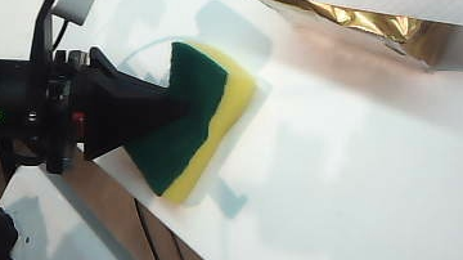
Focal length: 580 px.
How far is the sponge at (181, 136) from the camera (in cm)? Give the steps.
True span: about 11.5 cm
Edges: (155, 193), (221, 52)
Span in pixels = sqrt((221 - 155)^2 + (193 - 52)^2) = 156 px
Distance from the camera = focal length * true span / span in pixels = 580 * 11.5 / 156 = 42.8 cm
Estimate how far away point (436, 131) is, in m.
0.299
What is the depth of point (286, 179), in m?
0.358
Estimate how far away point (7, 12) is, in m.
0.732
